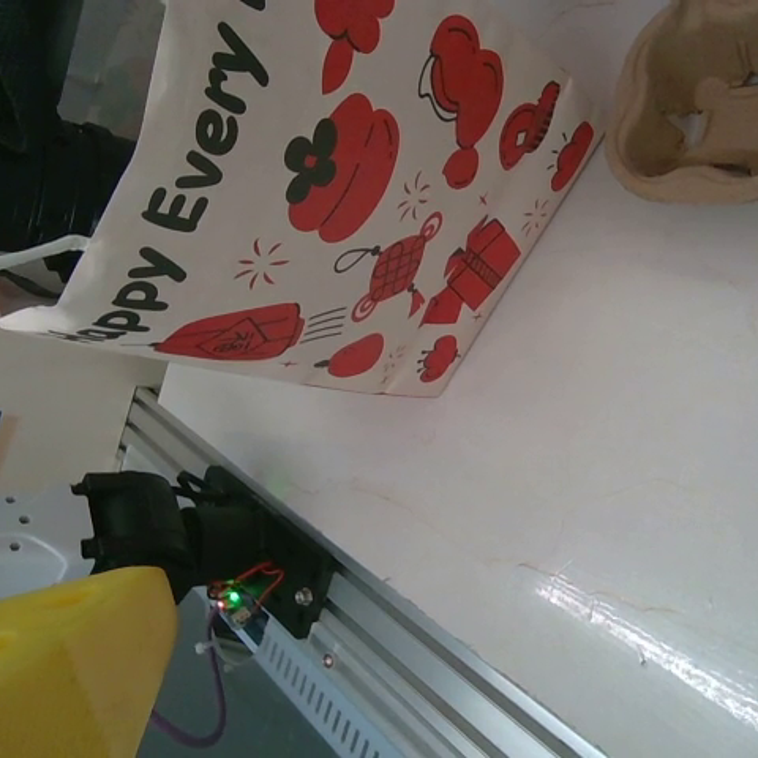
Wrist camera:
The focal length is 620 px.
Is the bag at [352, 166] located at the right of the gripper, in this picture? Format: JSON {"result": false}
Robot, how far forward along the gripper's axis is the bag from your fingertips, in millimeters? Format: JSON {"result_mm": 204}
